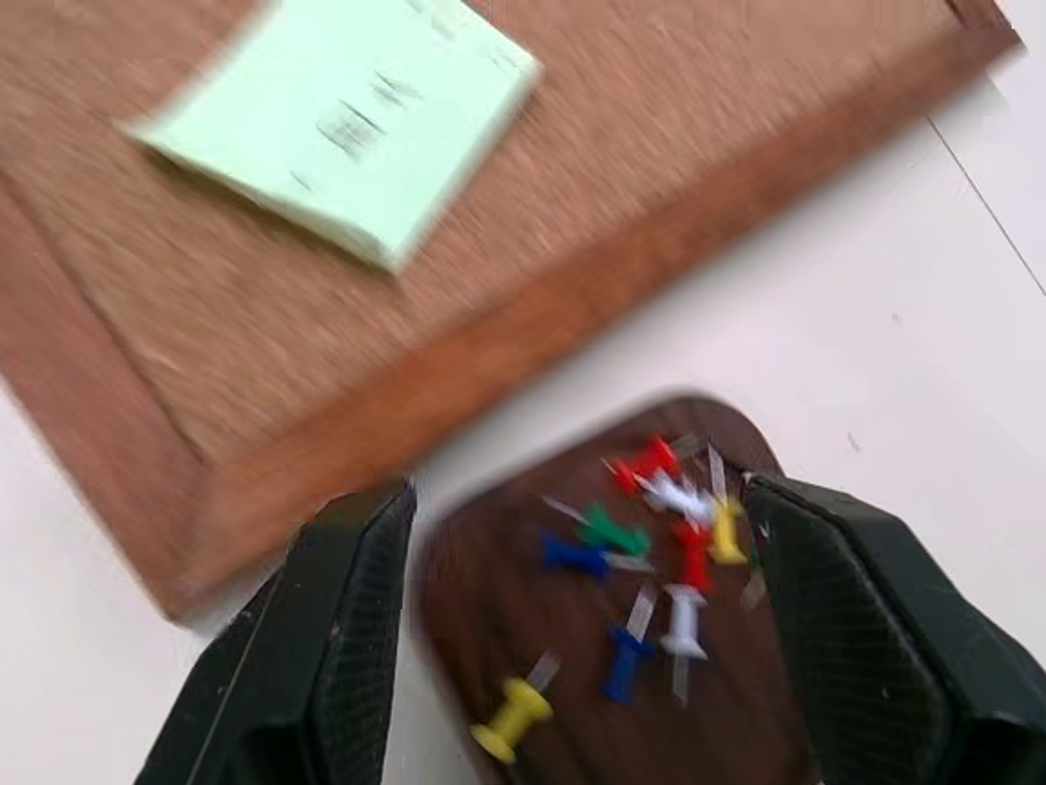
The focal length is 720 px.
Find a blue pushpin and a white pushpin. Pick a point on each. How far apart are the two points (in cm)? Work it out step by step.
Blue pushpin: pixel (633, 648), depth ≈ 14.5 cm
White pushpin: pixel (682, 644), depth ≈ 14.9 cm
Difference across the image ≈ 1.1 cm
Depth difference = 14.9 - 14.5 = 0.4 cm
Distance = sqrt(difference across the image^2 + depth difference^2) = sqrt(1.1^2 + 0.4^2) = 1.2 cm
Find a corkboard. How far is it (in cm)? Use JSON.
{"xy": [218, 372], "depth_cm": 13.0}
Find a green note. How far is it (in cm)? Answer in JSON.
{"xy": [350, 113], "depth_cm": 14.9}
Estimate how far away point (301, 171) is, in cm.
14.3
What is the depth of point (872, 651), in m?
0.068
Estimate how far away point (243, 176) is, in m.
0.139
